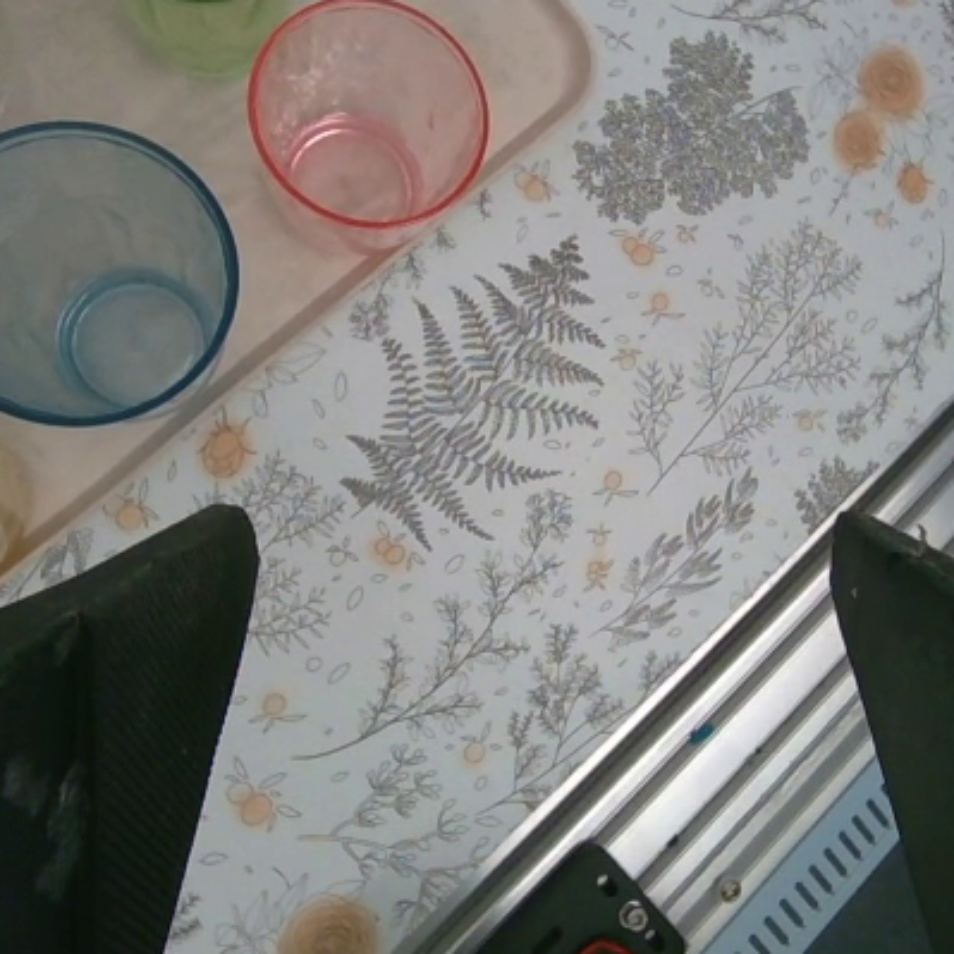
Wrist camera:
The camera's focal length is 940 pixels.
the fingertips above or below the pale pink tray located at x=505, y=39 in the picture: below
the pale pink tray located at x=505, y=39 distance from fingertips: 34.7 cm
